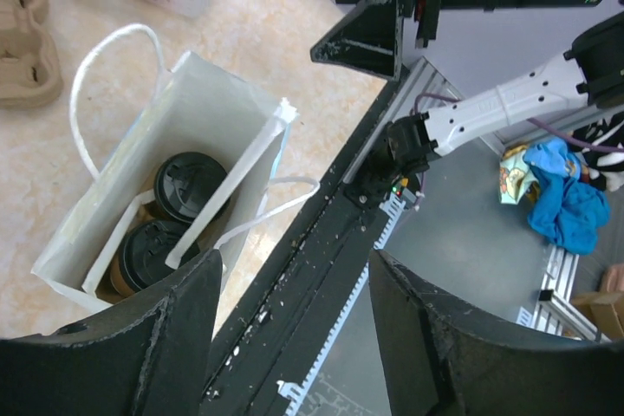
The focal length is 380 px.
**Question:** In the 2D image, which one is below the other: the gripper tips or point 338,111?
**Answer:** The gripper tips

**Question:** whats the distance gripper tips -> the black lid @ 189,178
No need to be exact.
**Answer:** About 32 cm

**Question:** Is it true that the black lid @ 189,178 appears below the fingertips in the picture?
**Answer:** No

